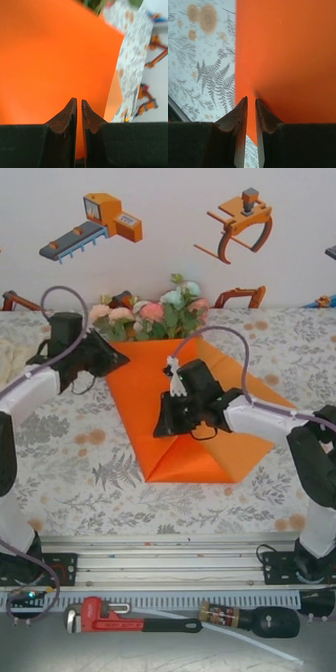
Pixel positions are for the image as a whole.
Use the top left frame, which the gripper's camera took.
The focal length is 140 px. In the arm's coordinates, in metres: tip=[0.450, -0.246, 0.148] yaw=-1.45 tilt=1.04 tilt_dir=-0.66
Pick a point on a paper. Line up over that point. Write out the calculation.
Paper: at (37, 52)
Spot straight below the gripper: (25, 86)
Error right in the image ≈ 0.020 m
Error up in the image ≈ 0.054 m
Image right, in the arm's axes = (cos(yaw), sin(yaw)) = (cos(-1.45), sin(-1.45)) = (0.121, -0.993)
Image up, in the arm's axes = (-sin(yaw), cos(yaw)) = (0.993, 0.121)
Move = error right × image right + error up × image up = 0.020 × (0.121, -0.993) + 0.054 × (0.993, 0.121) = (0.056, -0.013) m
Goal = tip + move = (0.450, -0.246) + (0.056, -0.013) = (0.506, -0.259) m
Length of the move = √(0.056² + (-0.013)²) = 0.057 m
Lined up before moving (within 0.02 m)? 0.057 ≥ 0.02, so no
